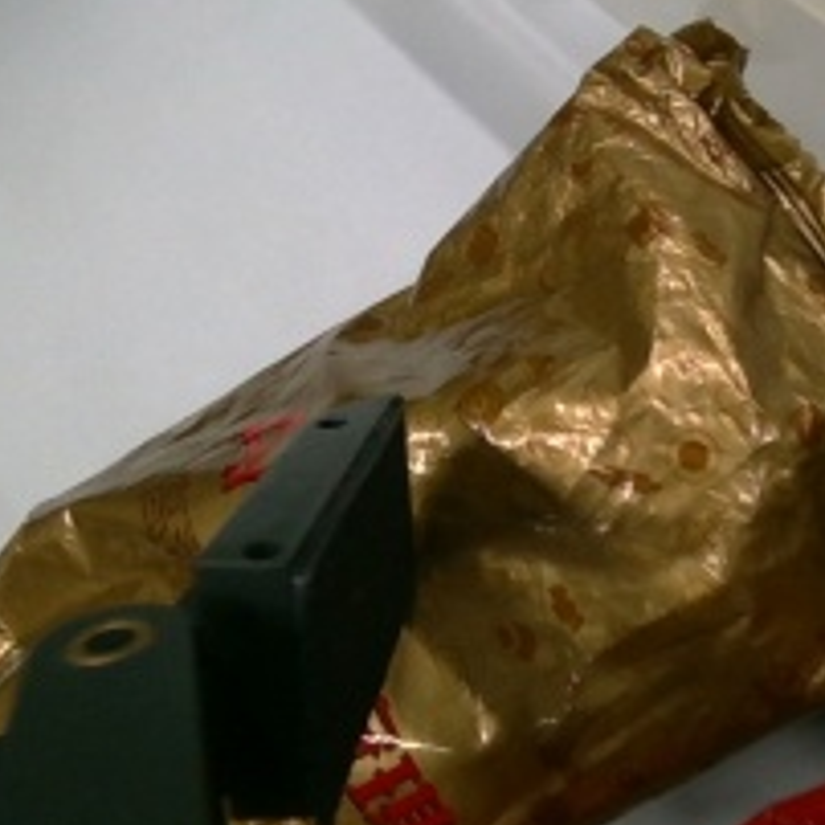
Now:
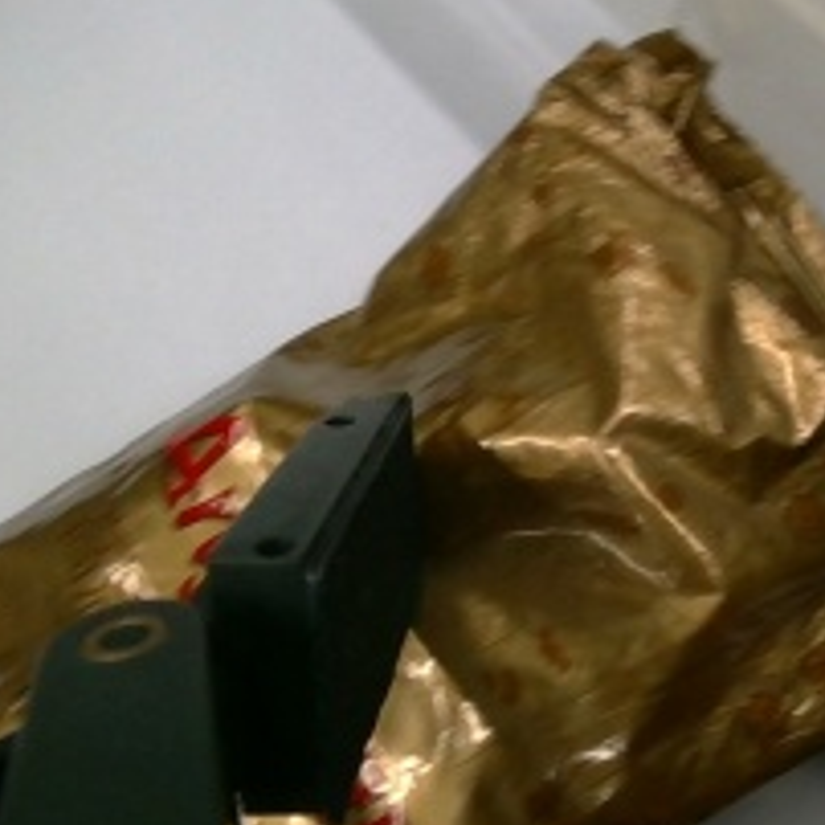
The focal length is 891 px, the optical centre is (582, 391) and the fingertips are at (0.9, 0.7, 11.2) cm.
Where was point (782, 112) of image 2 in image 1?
[800, 103]
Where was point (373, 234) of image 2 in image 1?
[414, 233]
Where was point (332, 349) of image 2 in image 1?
[387, 327]
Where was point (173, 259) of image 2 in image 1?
[235, 259]
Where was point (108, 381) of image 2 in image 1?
[177, 365]
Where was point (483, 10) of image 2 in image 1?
[511, 30]
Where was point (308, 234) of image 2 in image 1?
[356, 234]
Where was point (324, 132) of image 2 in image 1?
[369, 144]
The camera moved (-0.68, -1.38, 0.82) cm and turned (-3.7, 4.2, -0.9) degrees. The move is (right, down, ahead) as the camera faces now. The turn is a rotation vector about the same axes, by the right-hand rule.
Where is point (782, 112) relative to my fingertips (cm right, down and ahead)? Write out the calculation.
Match in image 1: (800, 103)
Lens distortion: small
Corrected for the turn = (800, 103) rotated by (3.7, -4.2, 0.9) degrees = (741, 46)
Shift in y = 46 - 112 = -66 px
Pixels from centre = 46 - 391 = -345 px
Depth = (focal length · move down - pixels from centre · move ahead) / shift = (891 · (-1.38) - (-345) · 0.82) / (-66) = (-1229.58 - (-282.9)) / (-66) = -946.68 / (-66) = 14.3 cm
Right of the camera = (x - centre x) · depth / focal length = (782 - 582) · 14.3 / 891 = 3.2 cm
Down from the camera = (y - centre y) · depth / focal length = (112 - 391) · 14.3 / 891 = -4.5 cm
Offset = (right, down, depth) - fingertips = (3.2, -4.5, 14.3) - (0.9, 0.7, 11.2) = (2.3, -5.2, 3.1) cm
Would the fingertips close on that exact spot? no
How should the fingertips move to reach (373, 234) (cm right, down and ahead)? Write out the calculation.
Match in image 1: (414, 233)
Lens distortion: small
Corrected for the turn = (414, 233) rotated by (3.7, -4.2, 0.9) degrees = (345, 166)
Shift in y = 166 - 234 = -68 px
Pixels from centre = 166 - 391 = -225 px
Depth = (focal length · move down - pixels from centre · move ahead) / shift = (891 · (-1.38) - (-225) · 0.82) / (-68) = (-1229.58 - (-184.5)) / (-68) = -1045.08 / (-68) = 15.4 cm
Right of the camera = (x - centre x) · depth / focal length = (373 - 582) · 15.4 / 891 = -3.6 cm
Down from the camera = (y - centre y) · depth / focal length = (234 - 391) · 15.4 / 891 = -2.7 cm
Offset = (right, down, depth) - fingertips = (-3.6, -2.7, 15.4) - (0.9, 0.7, 11.2) = (-4.5, -3.4, 4.2) cm
Would the fingertips close on that exact spot? no
